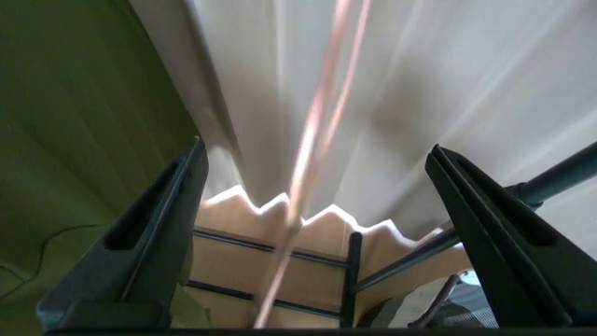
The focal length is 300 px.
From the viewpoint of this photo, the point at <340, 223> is 105 cm away.
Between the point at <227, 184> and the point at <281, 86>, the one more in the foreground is the point at <281, 86>.
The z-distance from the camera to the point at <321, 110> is 61 cm.
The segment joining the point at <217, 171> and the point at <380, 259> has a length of 61 cm.
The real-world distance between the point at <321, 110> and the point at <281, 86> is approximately 10 cm.
